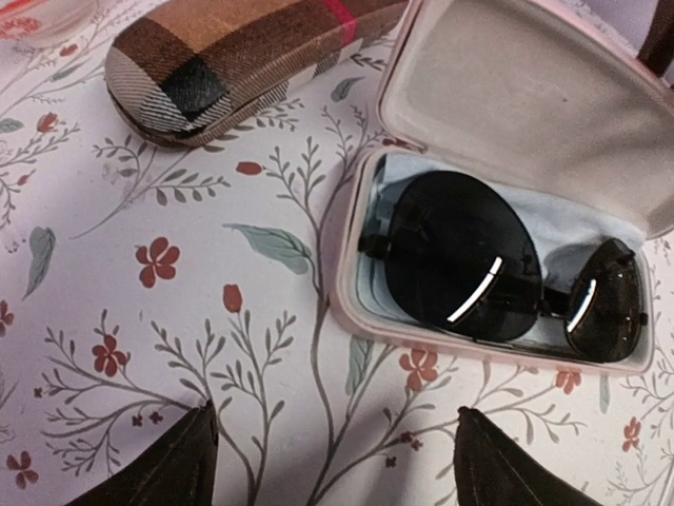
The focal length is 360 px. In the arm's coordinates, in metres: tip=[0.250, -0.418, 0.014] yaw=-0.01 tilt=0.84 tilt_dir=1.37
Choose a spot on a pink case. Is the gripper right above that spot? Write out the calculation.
Pink case: at (478, 74)
Where the gripper would land: (327, 425)
Gap right in the picture: about 0.040 m
Gap up in the picture: about 0.104 m
Picture right, in the arm's axes = (cos(yaw), sin(yaw)) = (cos(-0.01), sin(-0.01)) = (1.000, -0.010)
Picture up, in the arm's axes = (-sin(yaw), cos(yaw)) = (0.010, 1.000)
Move = gap right * picture right + gap up * picture up = 0.040 * (1.000, -0.010) + 0.104 * (0.010, 1.000) = (0.041, 0.104) m
New position = tip + move = (0.250, -0.418) + (0.041, 0.104) = (0.291, -0.314) m
Distance to move = sqrt(0.041^2 + 0.104^2) = 0.112 m
Lined up (within 0.02 m)? 0.112 >= 0.02, so no
